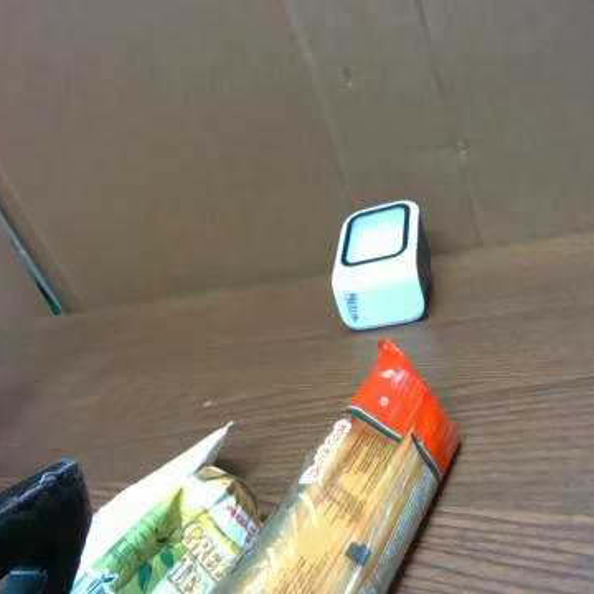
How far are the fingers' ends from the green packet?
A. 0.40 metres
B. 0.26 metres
B
